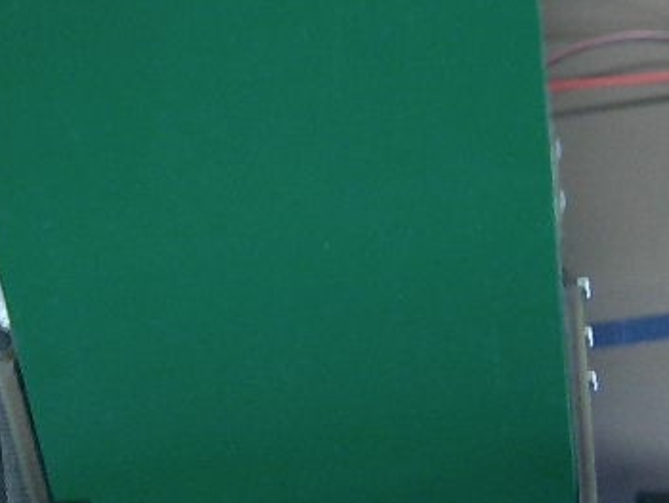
Question: Distance of the surface at x=310, y=90 from camera < 4 in? Answer yes or no.
Answer: No

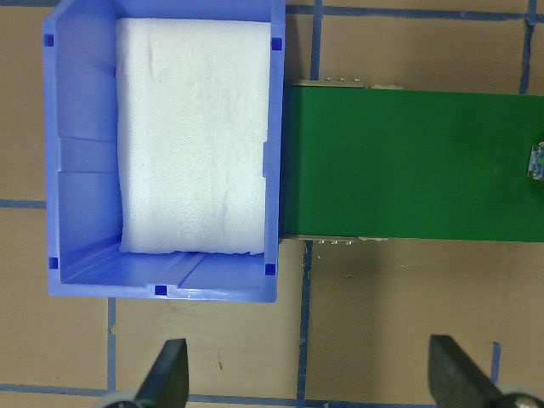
Question: Distance of the surface at x=172, y=99 from camera < 30 in? Answer yes or no.
Answer: Yes

